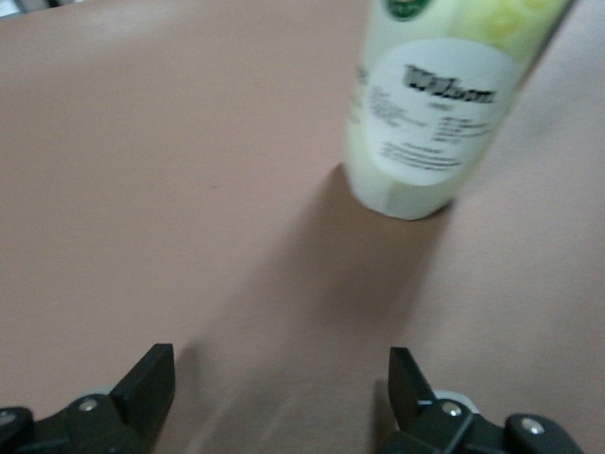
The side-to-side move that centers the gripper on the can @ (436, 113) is 6.2 cm right.
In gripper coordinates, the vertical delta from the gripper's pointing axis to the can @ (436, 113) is 11.0 cm up.
